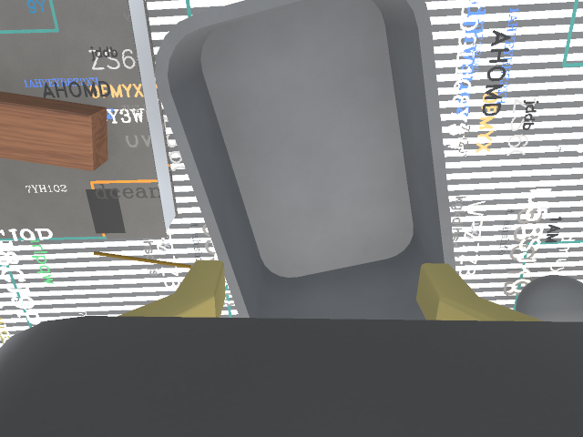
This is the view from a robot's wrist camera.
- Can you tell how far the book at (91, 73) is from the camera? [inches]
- 10.0 in.
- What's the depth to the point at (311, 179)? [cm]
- 31.3 cm.
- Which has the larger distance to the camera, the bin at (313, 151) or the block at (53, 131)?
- The bin.
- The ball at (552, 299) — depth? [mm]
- 311 mm.
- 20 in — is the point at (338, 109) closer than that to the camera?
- Yes.
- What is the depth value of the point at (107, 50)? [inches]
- 9.8 in.
